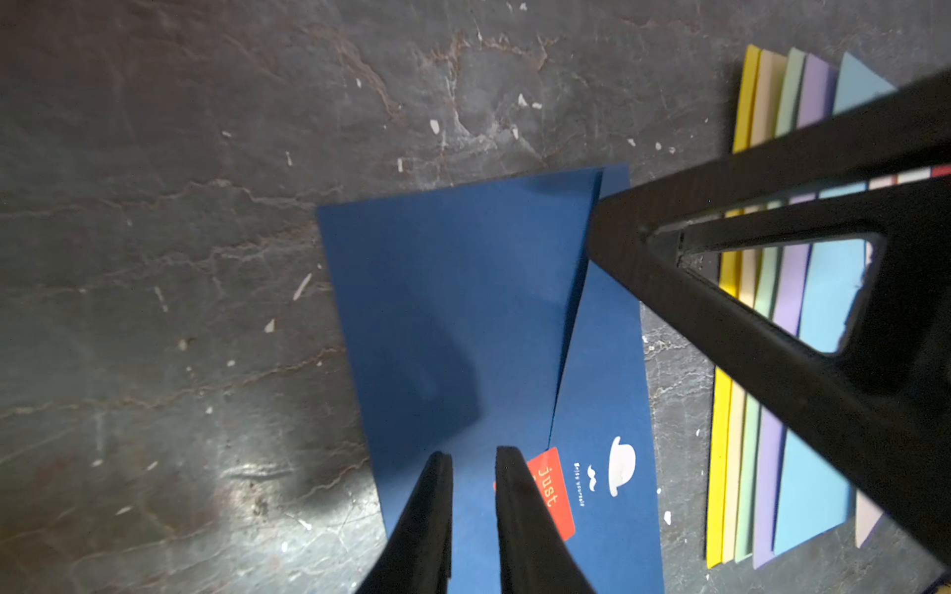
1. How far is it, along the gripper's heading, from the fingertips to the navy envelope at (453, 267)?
about 1.4 inches
